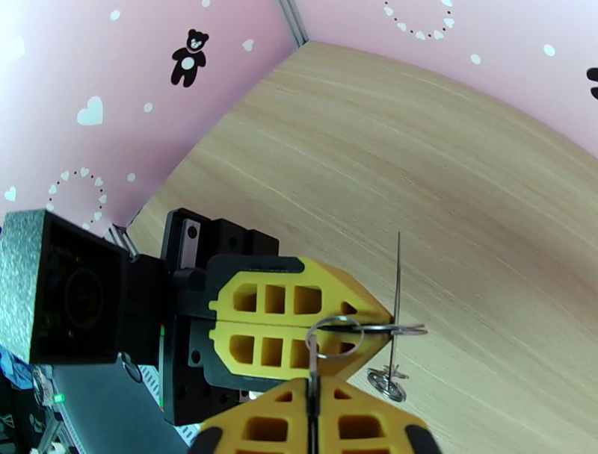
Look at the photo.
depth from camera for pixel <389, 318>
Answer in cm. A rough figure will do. The depth is 10 centimetres.
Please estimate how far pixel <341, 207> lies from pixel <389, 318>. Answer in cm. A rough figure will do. About 41 centimetres apart.
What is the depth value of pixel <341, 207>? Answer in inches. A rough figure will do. 20 inches or so.
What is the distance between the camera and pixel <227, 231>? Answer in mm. Its depth is about 156 millimetres.
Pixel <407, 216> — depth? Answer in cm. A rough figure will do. I'd estimate 46 centimetres.
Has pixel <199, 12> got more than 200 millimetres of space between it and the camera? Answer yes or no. yes
